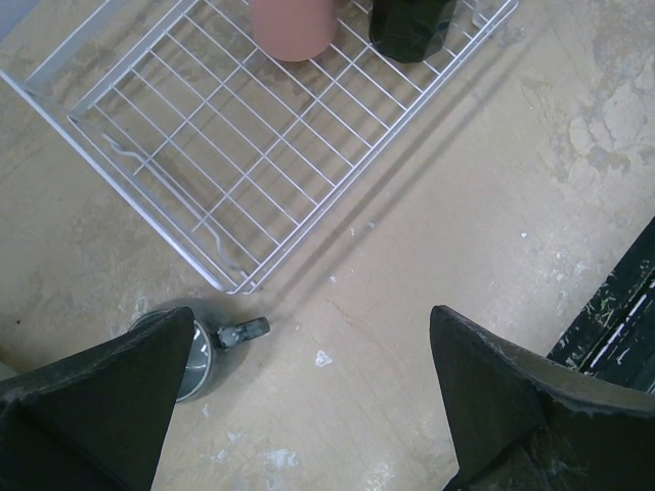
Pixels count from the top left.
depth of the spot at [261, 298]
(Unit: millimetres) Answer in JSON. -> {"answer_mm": 427}
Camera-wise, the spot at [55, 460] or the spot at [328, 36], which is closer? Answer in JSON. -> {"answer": "spot at [55, 460]"}
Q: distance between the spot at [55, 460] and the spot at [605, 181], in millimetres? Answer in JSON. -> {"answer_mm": 519}
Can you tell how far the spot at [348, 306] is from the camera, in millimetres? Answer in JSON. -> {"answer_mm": 425}
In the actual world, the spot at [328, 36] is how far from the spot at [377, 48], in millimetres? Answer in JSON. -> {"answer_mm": 51}
